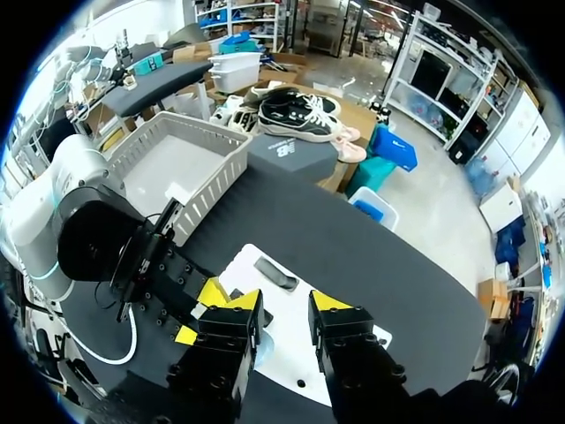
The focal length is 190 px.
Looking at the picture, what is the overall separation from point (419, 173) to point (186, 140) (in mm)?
2033

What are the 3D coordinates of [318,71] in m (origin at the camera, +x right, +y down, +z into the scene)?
(0.575, -2.703, 2.525)

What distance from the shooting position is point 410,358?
0.716 ft

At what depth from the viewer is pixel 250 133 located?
2.279 feet

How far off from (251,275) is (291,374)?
172 millimetres

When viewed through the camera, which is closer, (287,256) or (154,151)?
(287,256)

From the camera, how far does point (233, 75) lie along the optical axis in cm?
111.6

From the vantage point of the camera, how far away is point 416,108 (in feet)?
6.146

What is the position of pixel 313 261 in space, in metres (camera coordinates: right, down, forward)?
(0.045, 0.065, 0.301)

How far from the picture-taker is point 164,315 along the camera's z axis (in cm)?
11.0

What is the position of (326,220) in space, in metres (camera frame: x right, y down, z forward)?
(0.073, -0.002, 0.337)

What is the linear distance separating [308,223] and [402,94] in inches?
117.90

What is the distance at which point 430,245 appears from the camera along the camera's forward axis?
1.186 metres

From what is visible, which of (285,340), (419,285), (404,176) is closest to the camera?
(285,340)

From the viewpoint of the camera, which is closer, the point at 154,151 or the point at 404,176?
the point at 154,151

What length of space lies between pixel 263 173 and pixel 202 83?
117.0 cm

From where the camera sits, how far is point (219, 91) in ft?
4.236

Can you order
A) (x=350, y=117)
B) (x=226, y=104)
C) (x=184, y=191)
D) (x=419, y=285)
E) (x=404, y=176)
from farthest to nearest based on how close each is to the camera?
(x=404, y=176)
(x=350, y=117)
(x=226, y=104)
(x=184, y=191)
(x=419, y=285)

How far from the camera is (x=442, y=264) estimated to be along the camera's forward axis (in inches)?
43.75

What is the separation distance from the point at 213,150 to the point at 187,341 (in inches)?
15.85

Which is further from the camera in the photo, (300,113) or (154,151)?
(300,113)

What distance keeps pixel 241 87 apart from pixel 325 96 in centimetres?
113.1

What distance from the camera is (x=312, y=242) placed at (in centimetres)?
31.5
